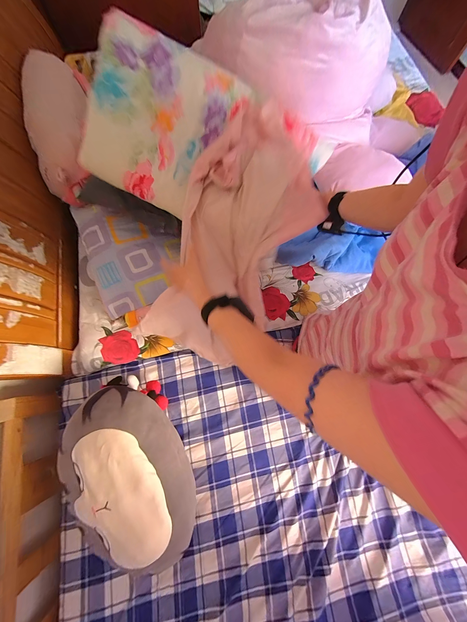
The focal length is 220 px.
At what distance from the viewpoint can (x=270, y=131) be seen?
536 millimetres

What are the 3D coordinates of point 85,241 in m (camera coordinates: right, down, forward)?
(-0.542, -0.256, 0.805)

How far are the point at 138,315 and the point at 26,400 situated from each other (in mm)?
400

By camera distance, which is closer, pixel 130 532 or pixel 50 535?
pixel 130 532

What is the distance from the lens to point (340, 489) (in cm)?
69.6

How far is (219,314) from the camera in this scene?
0.375 meters

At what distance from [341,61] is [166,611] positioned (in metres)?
1.679

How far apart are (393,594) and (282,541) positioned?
0.319 metres

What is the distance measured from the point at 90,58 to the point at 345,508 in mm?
2434

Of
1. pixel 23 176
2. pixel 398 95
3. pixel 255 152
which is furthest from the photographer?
pixel 398 95

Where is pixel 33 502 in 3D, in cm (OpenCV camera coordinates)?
(-59.2, 56.6, 64.9)

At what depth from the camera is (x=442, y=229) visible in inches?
8.26

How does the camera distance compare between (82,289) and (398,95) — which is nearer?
(82,289)

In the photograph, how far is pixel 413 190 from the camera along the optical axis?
1.231 ft

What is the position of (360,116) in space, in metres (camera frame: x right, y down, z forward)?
(0.511, -0.780, 0.880)

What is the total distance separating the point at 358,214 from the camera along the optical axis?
45.6 cm

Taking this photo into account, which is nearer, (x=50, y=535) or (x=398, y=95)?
(x=50, y=535)

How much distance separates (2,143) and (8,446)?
95.6 centimetres

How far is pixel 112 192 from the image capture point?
2.278 ft

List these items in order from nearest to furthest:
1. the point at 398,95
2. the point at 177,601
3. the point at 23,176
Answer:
the point at 177,601, the point at 23,176, the point at 398,95

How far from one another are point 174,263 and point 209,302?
0.454m

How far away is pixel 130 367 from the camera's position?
79.4 cm

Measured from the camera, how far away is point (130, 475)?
51.9 cm
